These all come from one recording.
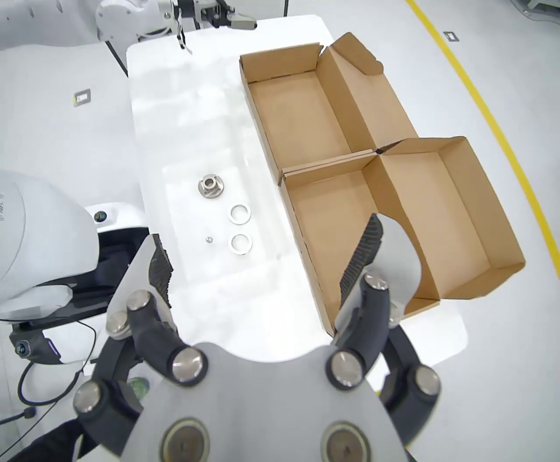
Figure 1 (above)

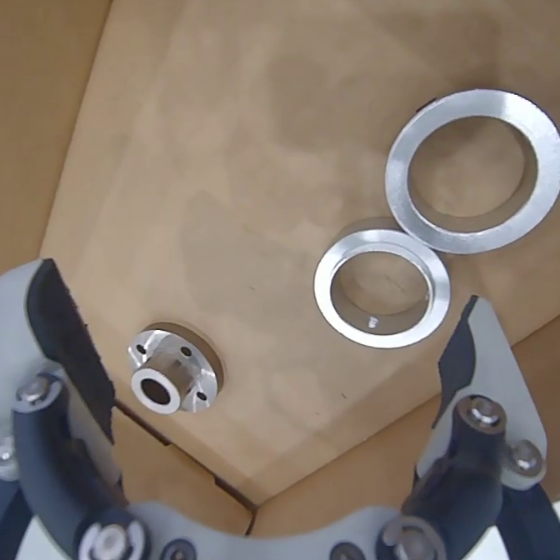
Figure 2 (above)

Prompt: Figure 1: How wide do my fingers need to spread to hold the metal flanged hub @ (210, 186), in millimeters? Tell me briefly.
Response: A grasp on the metal flanged hub @ (210, 186) requires a jaw opening of about 56 mm.

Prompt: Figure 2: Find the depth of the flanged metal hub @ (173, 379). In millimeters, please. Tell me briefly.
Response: In camera coordinates, the flanged metal hub @ (173, 379) has a depth of 200 mm.

